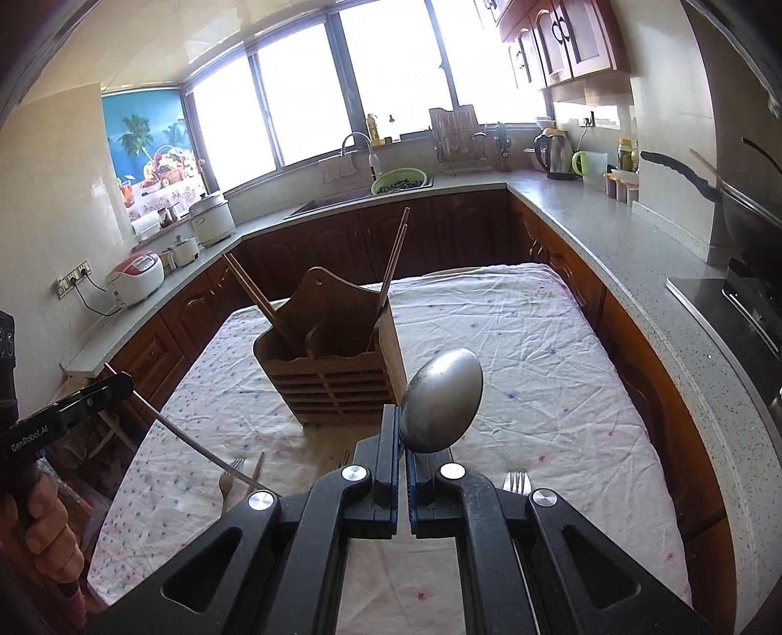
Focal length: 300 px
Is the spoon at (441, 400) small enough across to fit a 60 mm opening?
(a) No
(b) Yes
(b)
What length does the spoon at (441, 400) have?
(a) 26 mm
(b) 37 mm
(b)
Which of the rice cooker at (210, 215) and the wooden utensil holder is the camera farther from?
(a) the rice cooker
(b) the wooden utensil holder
(a)
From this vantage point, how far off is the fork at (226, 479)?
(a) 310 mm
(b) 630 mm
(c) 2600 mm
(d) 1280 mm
(a)
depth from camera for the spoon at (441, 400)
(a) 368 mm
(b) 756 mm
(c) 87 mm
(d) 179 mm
(c)
